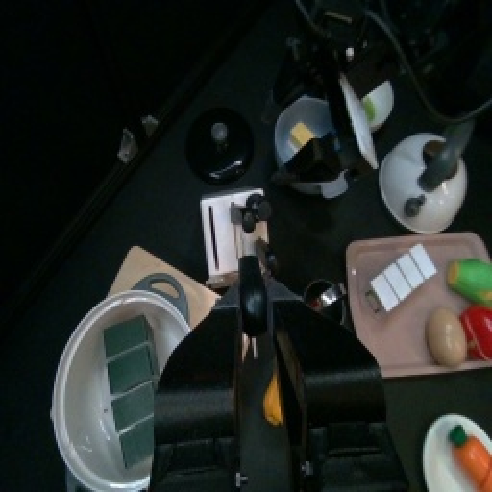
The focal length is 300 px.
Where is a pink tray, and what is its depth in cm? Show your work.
Position in the image: (396, 339)
Opposite edges: (351, 309), (468, 301)
Apparent span = sqrt((468 - 351)**2 + (309 - 301)**2) = 117 px
Physical span ~ 15.7 cm
Distance from the camera = focal length * physical span / apparent span = 300 * 15.7 / 117 = 40.3 cm
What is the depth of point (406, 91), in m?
0.500
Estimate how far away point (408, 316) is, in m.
0.395
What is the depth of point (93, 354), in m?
0.257
